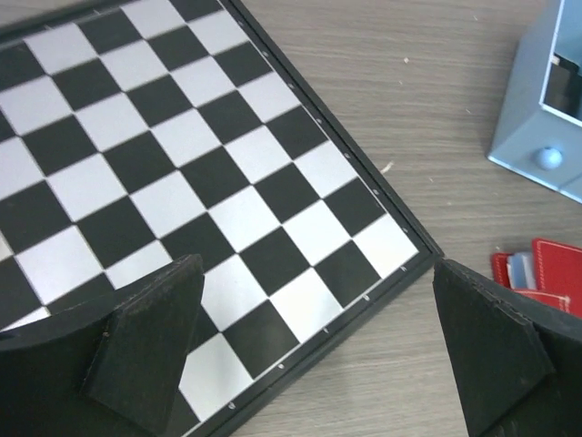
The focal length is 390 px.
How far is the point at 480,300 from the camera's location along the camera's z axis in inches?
4.02

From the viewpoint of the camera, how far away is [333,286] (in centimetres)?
26.1

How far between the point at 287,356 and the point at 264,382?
0.067ft

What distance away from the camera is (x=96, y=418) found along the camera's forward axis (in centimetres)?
8.4

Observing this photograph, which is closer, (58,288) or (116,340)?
(116,340)

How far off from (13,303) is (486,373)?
24.8 cm

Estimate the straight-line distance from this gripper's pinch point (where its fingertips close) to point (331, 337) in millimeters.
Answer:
117

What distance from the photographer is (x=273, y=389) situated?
0.768 ft

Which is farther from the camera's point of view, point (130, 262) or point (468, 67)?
point (468, 67)

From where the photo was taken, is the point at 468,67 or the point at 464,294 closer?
the point at 464,294

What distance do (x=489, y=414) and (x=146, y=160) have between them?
0.248 meters

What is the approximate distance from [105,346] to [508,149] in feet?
1.101

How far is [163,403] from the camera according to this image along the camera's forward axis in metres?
0.116

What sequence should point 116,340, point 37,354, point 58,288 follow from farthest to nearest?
point 58,288 > point 116,340 > point 37,354

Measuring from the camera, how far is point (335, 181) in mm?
287

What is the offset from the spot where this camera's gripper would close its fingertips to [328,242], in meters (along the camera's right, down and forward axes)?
(0.017, -0.002, 0.122)

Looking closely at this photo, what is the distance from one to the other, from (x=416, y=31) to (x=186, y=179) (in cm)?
27.5

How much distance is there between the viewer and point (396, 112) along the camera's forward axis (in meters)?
0.343

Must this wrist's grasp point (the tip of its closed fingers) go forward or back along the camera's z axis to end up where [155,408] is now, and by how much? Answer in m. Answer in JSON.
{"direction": "back", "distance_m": 0.038}

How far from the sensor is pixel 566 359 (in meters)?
0.065

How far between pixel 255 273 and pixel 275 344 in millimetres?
46

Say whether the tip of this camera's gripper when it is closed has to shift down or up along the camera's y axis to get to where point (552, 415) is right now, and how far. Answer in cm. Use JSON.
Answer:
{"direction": "down", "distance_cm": 1.9}

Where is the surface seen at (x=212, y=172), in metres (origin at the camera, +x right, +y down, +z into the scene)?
(-0.054, -0.032, 0.277)

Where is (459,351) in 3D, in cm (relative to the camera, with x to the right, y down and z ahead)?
(5.3, 4.2, 11.9)

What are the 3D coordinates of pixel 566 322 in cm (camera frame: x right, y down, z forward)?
(5.9, 2.2, 7.9)

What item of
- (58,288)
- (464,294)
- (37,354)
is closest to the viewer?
(37,354)

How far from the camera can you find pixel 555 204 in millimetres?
333
